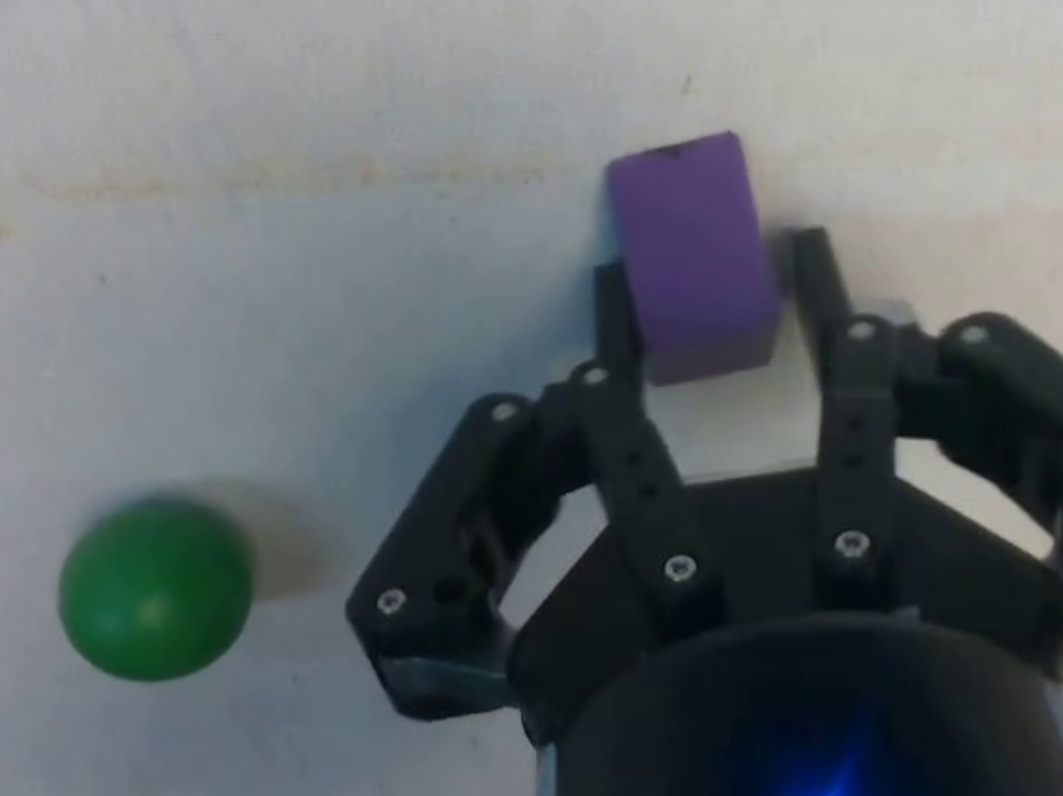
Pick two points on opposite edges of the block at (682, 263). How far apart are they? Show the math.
Actual size ≈ 2.8 cm
Edges: (626, 277), (764, 243)
Size in pixels = √((764 − 626)² + (277 − 243)²) = 142 px
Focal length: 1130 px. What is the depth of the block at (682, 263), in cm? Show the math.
Distance = focal length × actual size / size in pixels = 1130 × 2.8 / 142 = 22.3 cm
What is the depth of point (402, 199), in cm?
24.1
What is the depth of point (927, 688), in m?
0.112
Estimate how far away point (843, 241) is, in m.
0.250
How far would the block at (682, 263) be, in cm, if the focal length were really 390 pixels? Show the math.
Distance = focal length × actual size / size in pixels = 390 × 2.8 / 142 = 7.7 cm
